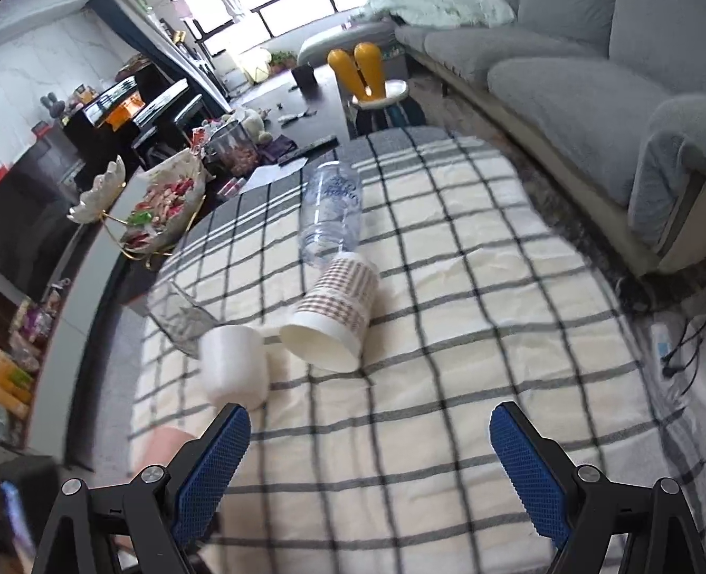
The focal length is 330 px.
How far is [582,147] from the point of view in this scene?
53.9 centimetres

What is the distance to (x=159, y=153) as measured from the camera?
6.766 ft

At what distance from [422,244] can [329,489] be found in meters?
0.257

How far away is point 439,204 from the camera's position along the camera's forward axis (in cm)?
36.9

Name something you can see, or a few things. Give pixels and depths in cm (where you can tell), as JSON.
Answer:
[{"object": "clear bottle", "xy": [331, 213]}, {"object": "glass", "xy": [180, 313]}, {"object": "grey sofa", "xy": [602, 71]}, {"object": "pink cup", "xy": [167, 445]}, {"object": "cloth", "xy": [444, 377], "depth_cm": 25.2}, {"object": "white cup", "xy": [233, 366], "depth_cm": 27.1}]

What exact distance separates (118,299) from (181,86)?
2142 millimetres

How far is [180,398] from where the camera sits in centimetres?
34.2

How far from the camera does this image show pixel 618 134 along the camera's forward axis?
449 millimetres

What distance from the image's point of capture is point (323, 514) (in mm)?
217

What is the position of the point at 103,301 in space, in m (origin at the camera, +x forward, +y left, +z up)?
(1.418, 1.393, -0.043)

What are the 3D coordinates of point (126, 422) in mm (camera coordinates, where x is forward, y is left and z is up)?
(1053, 983, -544)

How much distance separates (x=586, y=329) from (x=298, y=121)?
3.280 feet

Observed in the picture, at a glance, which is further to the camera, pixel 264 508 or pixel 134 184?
pixel 134 184

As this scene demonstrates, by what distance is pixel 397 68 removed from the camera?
191.1cm

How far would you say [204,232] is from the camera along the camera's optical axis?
0.537 m

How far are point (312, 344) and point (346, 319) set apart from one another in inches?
1.54

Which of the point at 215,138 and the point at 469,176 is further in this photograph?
the point at 215,138

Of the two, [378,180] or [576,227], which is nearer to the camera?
[378,180]
